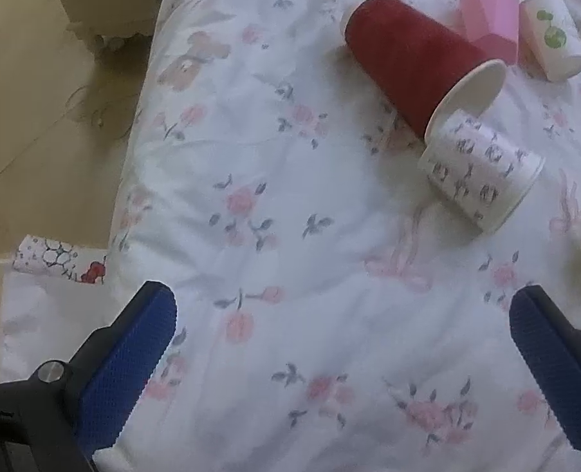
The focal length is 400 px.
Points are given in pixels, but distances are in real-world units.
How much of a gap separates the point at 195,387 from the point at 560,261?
0.914 feet

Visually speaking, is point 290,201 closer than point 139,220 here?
No

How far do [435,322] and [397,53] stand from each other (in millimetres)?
193

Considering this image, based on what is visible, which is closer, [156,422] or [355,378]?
[156,422]

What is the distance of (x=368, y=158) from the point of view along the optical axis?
11.30 inches

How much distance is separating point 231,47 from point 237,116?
72 millimetres

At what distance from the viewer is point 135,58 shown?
0.901 metres

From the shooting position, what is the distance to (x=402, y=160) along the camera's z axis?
11.32 inches

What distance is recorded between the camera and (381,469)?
210 mm

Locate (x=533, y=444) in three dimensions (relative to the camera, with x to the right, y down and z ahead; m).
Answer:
(0.158, 0.153, 0.209)

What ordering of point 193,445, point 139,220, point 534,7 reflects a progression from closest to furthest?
point 193,445 → point 139,220 → point 534,7

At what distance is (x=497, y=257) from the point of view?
267 mm

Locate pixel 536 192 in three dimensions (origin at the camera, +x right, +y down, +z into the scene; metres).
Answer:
(0.204, -0.031, 0.284)

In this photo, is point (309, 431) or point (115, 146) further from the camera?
point (115, 146)

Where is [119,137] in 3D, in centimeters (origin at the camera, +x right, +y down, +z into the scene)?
(-39.8, -21.0, 83.1)

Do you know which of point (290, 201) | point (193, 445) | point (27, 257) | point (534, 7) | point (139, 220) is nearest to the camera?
point (193, 445)

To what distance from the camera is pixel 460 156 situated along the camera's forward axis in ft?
0.765

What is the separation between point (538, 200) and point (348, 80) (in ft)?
0.630

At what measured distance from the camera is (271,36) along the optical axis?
0.316 m

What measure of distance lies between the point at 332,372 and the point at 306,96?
206mm

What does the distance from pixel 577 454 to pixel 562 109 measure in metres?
0.321

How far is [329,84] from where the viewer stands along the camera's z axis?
1.010 ft

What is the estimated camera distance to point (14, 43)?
37.96 inches
